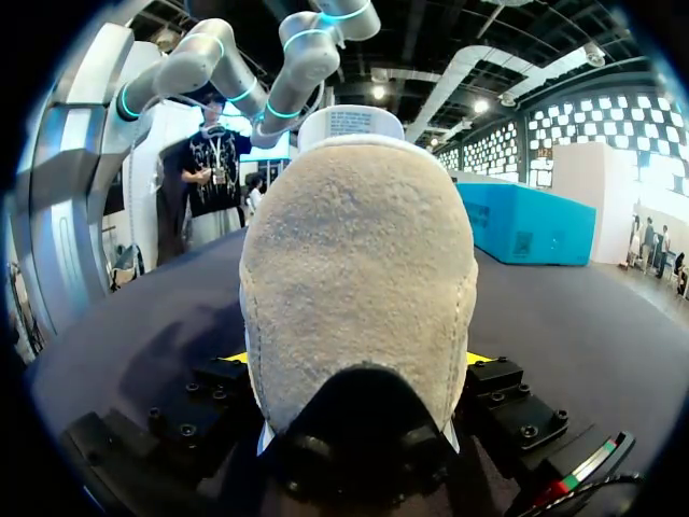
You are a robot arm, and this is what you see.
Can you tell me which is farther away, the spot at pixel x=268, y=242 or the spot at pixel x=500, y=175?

The spot at pixel x=500, y=175

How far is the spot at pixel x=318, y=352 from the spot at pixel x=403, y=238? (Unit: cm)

Roughly 3.6 cm

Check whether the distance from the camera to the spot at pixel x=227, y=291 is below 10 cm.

No

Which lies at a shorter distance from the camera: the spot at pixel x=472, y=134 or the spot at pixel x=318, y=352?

The spot at pixel x=318, y=352

